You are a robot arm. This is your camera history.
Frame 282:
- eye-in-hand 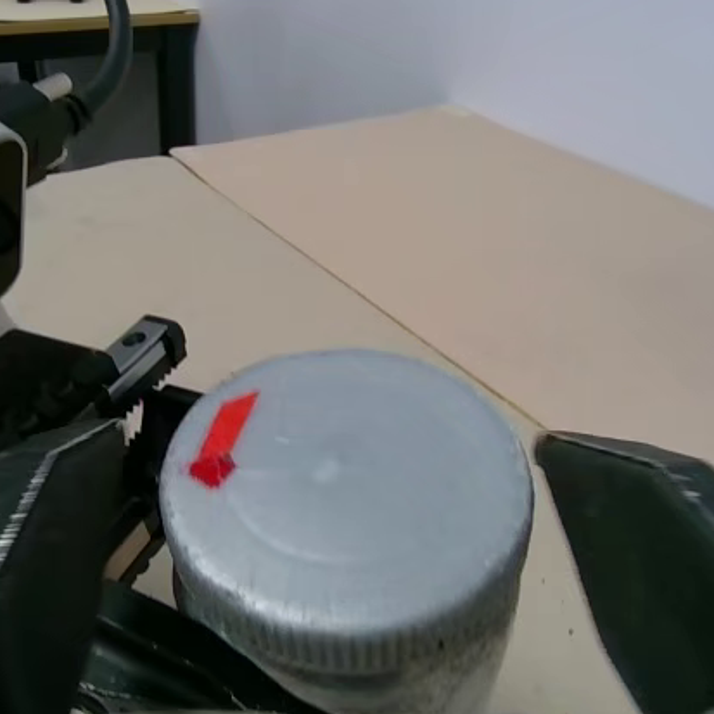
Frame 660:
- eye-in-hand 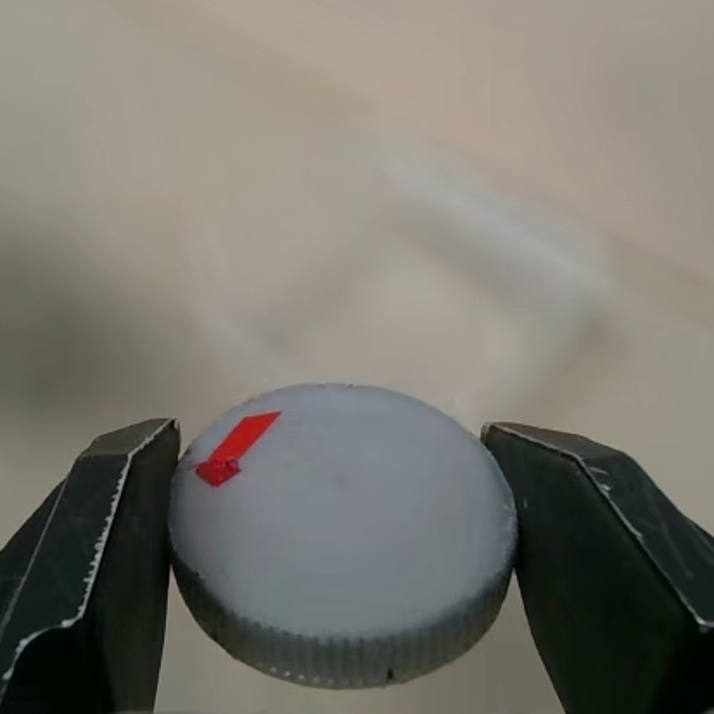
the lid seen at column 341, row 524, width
approx. 4.3 centimetres

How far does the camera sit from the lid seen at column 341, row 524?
approx. 8.3 centimetres

